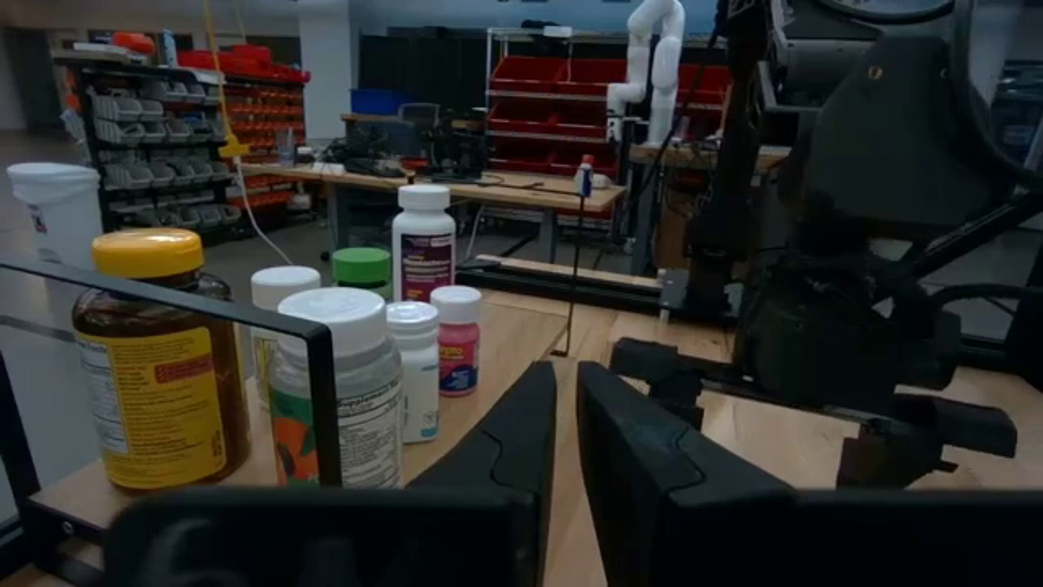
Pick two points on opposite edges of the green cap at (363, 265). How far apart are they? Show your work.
Actual size ≈ 4.2 cm
Endpoints: (333, 265), (390, 265)
Size in the image = 390 − 333 = 57 px
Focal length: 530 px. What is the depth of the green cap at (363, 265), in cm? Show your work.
Distance from the camera = focal length × actual size / size in the image = 530 × 4.2 / 57 = 39.1 cm
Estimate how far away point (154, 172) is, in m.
3.535
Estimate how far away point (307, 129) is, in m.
4.532
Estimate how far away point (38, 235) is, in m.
2.808
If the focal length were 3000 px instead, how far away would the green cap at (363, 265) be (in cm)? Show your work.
Distance from the camera = focal length × actual size / size in the image = 3000 × 4.2 / 57 = 221.1 cm
